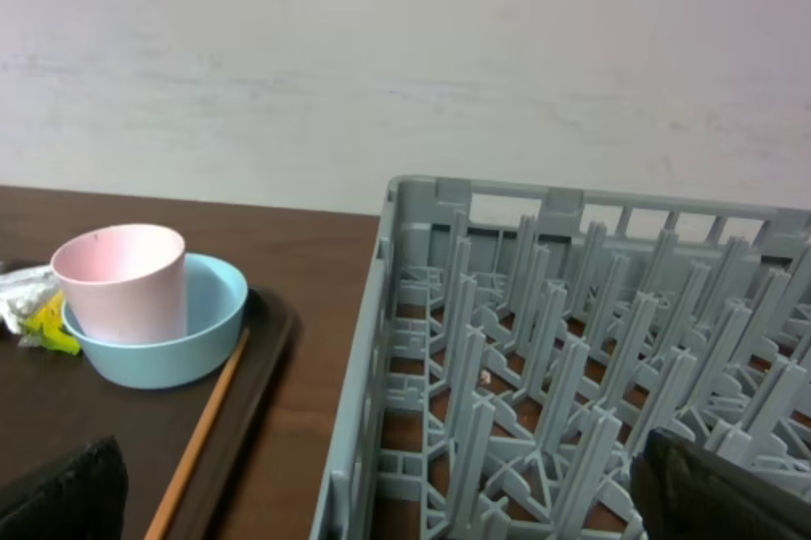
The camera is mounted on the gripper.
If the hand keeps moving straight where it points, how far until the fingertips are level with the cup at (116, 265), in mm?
approximately 248 mm
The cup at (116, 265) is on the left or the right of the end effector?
left
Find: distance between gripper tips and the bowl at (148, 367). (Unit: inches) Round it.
approximately 11 in
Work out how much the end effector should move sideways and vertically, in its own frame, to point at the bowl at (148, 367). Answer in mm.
140 mm to the left, 109 mm down
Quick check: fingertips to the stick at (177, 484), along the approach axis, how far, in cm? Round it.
approximately 14 cm
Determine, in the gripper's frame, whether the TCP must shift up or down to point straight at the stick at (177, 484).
down
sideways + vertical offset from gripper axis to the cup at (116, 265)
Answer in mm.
172 mm to the left, 60 mm down
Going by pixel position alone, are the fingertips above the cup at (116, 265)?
no
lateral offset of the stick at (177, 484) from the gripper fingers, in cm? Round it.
10 cm to the left
